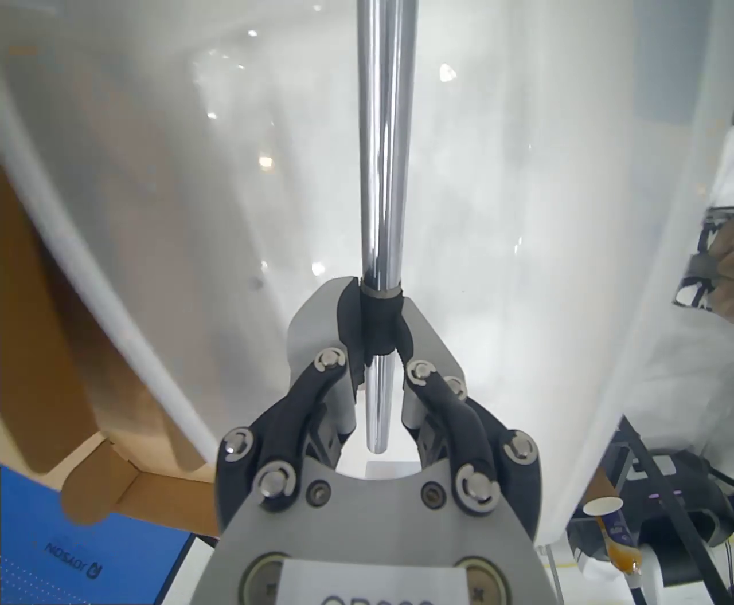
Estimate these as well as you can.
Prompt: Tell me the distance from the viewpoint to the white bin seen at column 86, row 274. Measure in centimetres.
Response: about 10.3 centimetres

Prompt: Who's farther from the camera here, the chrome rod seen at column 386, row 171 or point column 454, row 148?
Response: point column 454, row 148

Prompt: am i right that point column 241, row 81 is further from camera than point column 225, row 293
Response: nope

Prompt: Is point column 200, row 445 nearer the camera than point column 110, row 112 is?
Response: nope

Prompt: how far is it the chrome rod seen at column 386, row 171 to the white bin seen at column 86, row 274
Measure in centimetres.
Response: about 12.3 centimetres

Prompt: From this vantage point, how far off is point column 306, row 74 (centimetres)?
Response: about 13.1 centimetres

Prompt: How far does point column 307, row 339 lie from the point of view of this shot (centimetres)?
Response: about 10.3 centimetres

